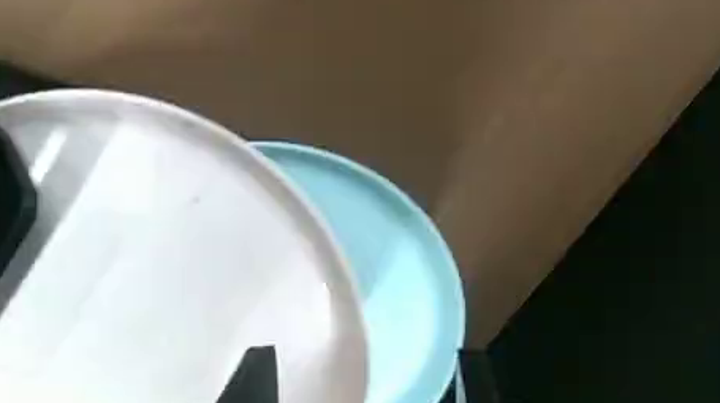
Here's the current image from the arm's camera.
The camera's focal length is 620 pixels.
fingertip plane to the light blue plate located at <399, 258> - 142 mm
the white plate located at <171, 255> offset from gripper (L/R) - left: 82 mm
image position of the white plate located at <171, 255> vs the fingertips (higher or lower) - higher
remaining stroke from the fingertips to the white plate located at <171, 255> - 83 mm
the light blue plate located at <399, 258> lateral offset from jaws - right: 6 mm
